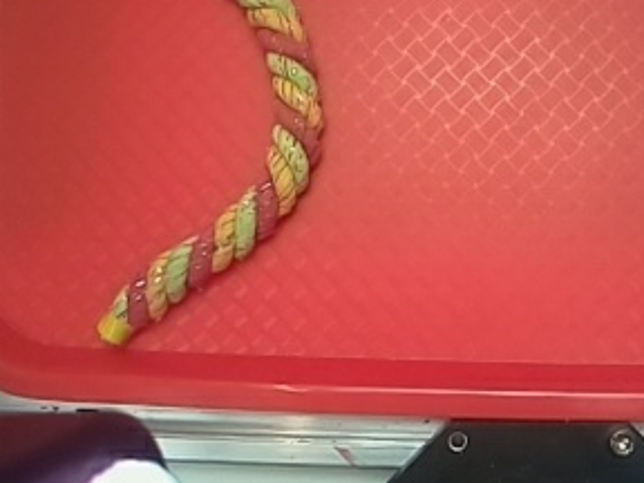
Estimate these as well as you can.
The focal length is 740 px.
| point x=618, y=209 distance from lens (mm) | 284 |
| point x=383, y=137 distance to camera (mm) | 298 |
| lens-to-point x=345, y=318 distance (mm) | 299 |
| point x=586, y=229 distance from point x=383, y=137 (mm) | 90 |
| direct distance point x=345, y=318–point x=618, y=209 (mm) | 118 |
